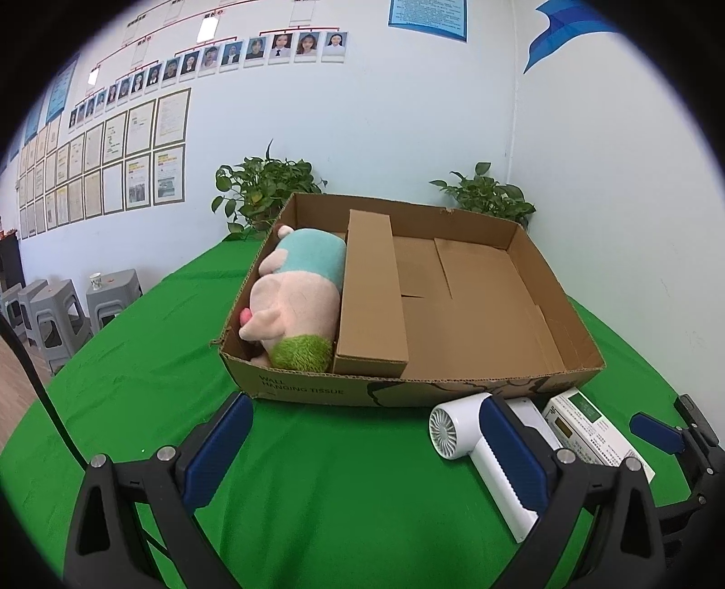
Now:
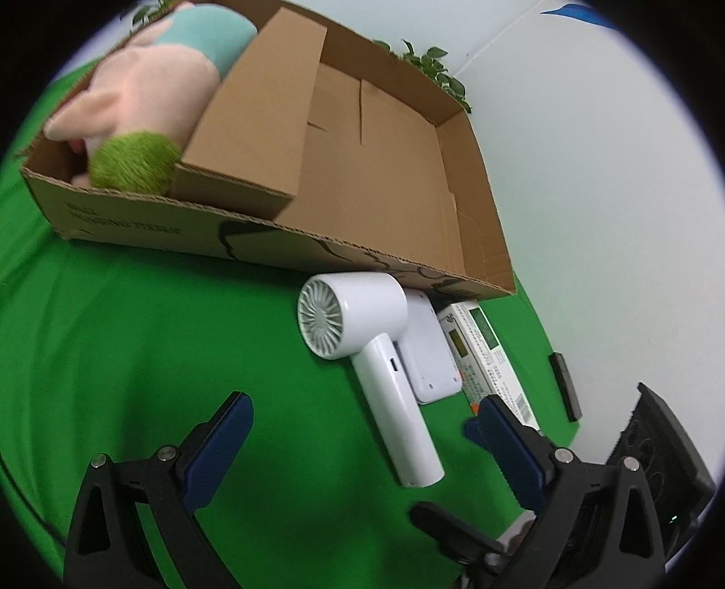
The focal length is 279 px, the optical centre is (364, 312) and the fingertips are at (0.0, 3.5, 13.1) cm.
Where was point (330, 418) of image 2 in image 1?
[457, 499]
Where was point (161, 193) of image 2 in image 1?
[325, 370]
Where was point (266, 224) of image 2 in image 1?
[396, 380]
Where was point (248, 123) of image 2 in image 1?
[367, 321]
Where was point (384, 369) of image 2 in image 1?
[490, 458]
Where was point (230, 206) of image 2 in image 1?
[371, 374]
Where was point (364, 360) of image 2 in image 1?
[477, 454]
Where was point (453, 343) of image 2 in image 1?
[559, 429]
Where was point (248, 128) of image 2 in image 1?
[369, 325]
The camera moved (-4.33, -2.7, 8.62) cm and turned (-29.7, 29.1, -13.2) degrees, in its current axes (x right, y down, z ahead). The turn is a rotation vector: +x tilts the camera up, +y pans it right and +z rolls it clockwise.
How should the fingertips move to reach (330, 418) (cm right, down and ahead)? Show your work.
Match in image 1: (457, 499)
Lens distortion: too large to triangulate
Depth by eye ≈ 18.1 cm
Right of the camera ≈ -2.4 cm
Down from the camera ≈ 7.3 cm
From the fingertips = (right, down, depth) - fingertips = (-2.4, 7.3, 18.1) - (0.0, 3.5, 13.1) = (-2.4, 3.8, 5.0) cm
Between the fingers? no
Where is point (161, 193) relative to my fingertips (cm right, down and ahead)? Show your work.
Match in image 1: (325, 370)
Lens distortion: too large to triangulate
Depth by eye ≈ 11.7 cm
Right of the camera ≈ -11.6 cm
Down from the camera ≈ -6.8 cm
From the fingertips = (right, down, depth) - fingertips = (-11.6, -6.8, 11.7) - (0.0, 3.5, 13.1) = (-11.6, -10.3, -1.4) cm
Between the fingers? no
